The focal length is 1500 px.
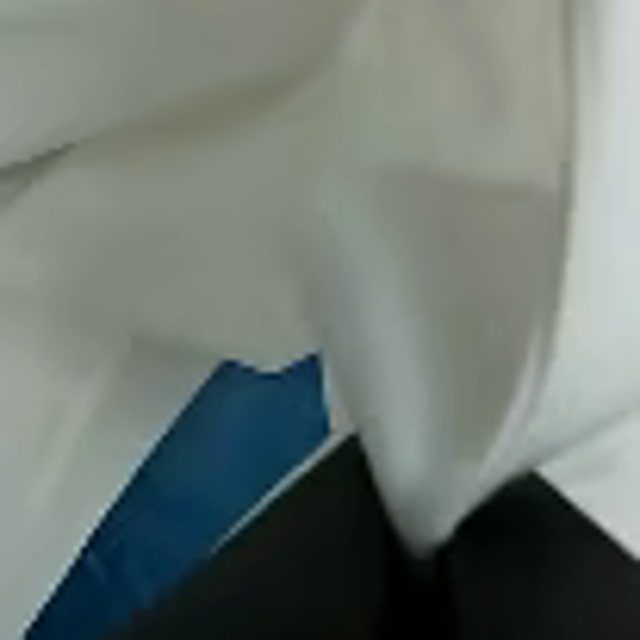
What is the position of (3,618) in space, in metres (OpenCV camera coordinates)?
(-0.060, 0.057, 0.290)

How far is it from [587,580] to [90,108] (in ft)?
0.561

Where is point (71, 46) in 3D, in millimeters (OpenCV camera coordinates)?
(-44, -49, 266)

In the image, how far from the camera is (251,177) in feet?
0.918

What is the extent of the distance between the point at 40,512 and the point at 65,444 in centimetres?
1.4

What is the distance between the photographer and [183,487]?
0.299 m

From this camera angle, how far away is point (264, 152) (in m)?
0.280

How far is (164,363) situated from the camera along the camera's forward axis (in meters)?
0.290

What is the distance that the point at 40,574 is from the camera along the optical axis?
29.1 centimetres

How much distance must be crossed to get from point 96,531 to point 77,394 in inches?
1.12

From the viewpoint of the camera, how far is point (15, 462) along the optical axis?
283mm

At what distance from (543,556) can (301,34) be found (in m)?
0.169

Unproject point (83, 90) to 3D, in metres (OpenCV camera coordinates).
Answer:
(-0.042, -0.041, 0.268)

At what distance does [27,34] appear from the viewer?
0.262m

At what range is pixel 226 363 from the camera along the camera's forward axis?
0.294m

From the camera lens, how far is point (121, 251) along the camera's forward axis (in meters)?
0.276
